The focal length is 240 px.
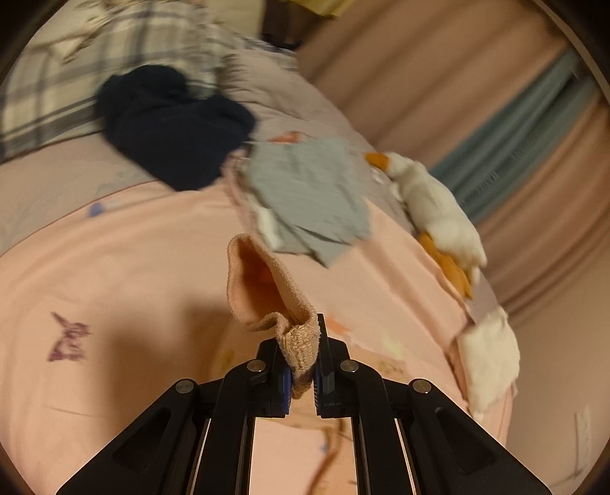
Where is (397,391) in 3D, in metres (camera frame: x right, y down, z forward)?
(0.030, 0.043, 0.064)

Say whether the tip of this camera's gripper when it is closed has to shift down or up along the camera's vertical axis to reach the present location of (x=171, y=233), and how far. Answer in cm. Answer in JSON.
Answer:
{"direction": "up", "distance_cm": 6.9}

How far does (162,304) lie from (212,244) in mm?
110

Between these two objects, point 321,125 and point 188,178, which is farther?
point 321,125

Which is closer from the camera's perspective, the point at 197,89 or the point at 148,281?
the point at 148,281

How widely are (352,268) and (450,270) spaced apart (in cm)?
30.3

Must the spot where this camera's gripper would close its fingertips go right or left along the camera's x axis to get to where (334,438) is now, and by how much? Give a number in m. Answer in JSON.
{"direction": "right", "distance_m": 0.038}

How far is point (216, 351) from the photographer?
218 millimetres

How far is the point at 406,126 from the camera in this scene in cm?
91.8

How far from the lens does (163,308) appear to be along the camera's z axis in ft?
0.677

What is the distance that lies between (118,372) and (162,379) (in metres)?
0.044

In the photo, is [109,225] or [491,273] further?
[491,273]

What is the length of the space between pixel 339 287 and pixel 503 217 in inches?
44.84

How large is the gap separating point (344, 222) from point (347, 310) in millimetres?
156

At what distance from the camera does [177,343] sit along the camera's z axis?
196mm

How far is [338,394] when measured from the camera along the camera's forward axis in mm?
66

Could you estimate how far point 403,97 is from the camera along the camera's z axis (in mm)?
848

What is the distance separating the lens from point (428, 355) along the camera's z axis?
1.488 ft

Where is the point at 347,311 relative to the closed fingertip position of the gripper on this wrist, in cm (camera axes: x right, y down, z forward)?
(7.2, 4.9, 25.1)

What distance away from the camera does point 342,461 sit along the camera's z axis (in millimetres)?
207

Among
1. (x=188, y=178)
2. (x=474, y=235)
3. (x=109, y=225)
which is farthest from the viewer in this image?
(x=474, y=235)

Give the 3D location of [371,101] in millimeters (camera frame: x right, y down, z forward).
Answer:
(328, -783, 918)

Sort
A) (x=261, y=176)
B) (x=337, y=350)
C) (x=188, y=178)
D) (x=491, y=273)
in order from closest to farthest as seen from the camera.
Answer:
(x=337, y=350) < (x=188, y=178) < (x=261, y=176) < (x=491, y=273)

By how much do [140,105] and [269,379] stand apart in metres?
0.366

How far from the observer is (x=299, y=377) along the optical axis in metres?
0.076

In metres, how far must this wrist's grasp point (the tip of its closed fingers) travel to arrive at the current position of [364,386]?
0.070

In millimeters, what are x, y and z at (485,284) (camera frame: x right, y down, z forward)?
(968, 126, 980)
